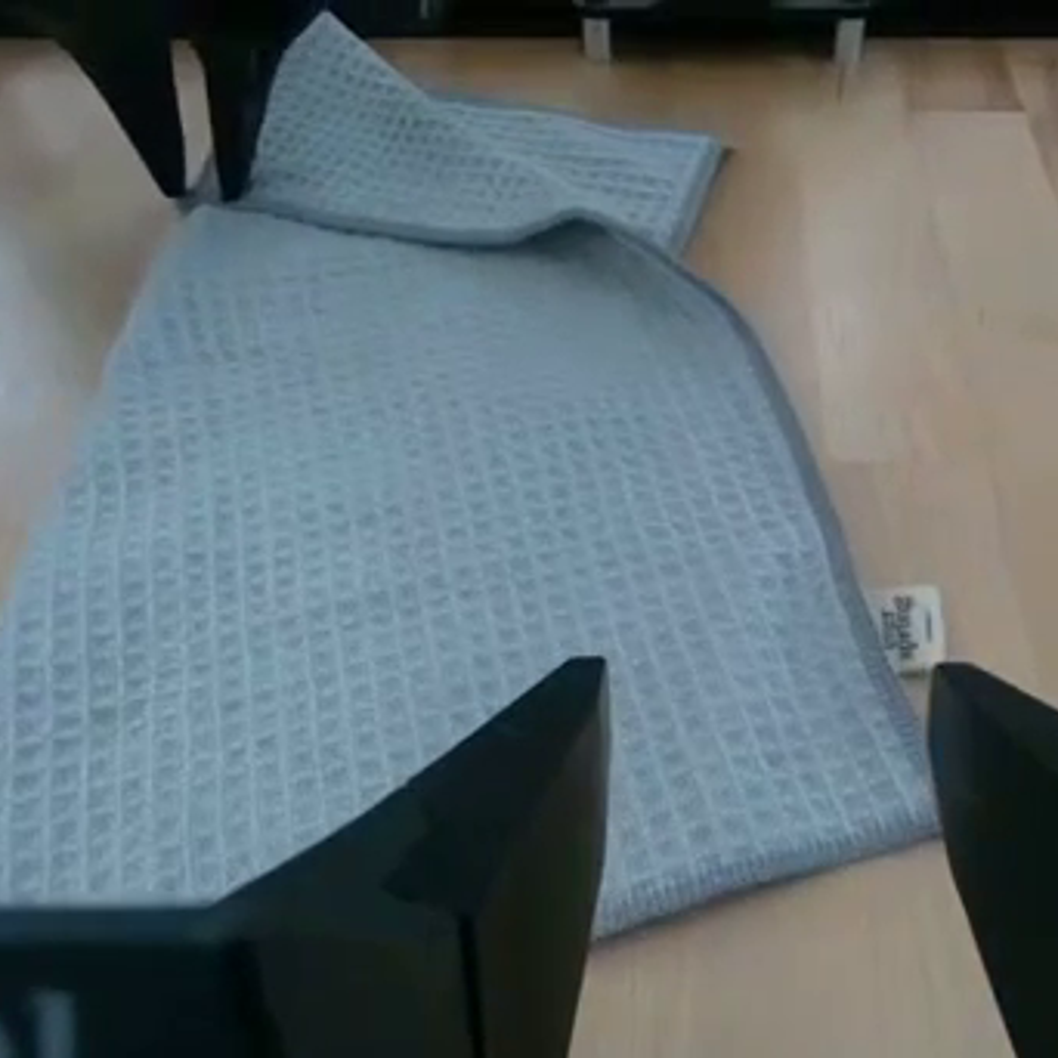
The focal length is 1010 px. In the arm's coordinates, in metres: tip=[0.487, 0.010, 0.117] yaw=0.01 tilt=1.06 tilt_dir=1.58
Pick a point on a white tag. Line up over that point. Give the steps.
White tag: at (907, 629)
Where the gripper would land: (725, 1035)
Error right in the image: about 0.050 m
Error up in the image: about 0.096 m
Image right, in the arm's axes = (cos(yaw), sin(yaw)) = (cos(0.01), sin(0.01)) = (1.000, 0.010)
Image up, in the arm's axes = (-sin(yaw), cos(yaw)) = (-0.010, 1.000)
Move = error right * image right + error up * image up = 0.050 * (1.000, 0.010) + 0.096 * (-0.010, 1.000) = (0.049, 0.097) m
Target = tip + move = (0.487, 0.010) + (0.049, 0.097) = (0.536, 0.107) m
Length of the move = sqrt(0.049^2 + 0.097^2) = 0.109 m
Lined up before the move (within 0.02 m)? 0.109 >= 0.02, so no
